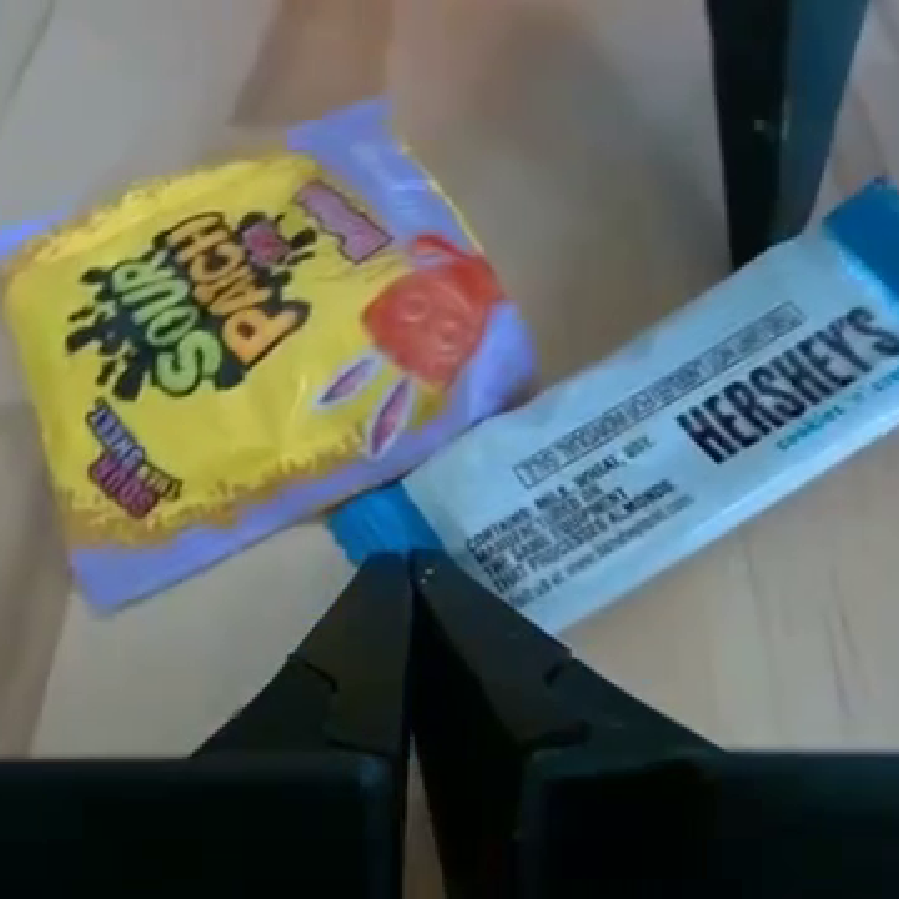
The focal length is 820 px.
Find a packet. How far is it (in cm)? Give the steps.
Position in the image: (847, 335)
Endpoints: (636, 340), (737, 524)
Size in pixels = √((737 − 636)² + (524 − 340)²) = 210 px
Physical size ≈ 2.8 cm
Depth = focal length × physical size ÷ size in pixels = 820 × 2.8 ÷ 210 = 10.9 cm
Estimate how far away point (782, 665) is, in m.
0.10
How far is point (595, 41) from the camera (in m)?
0.17
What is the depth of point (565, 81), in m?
0.16
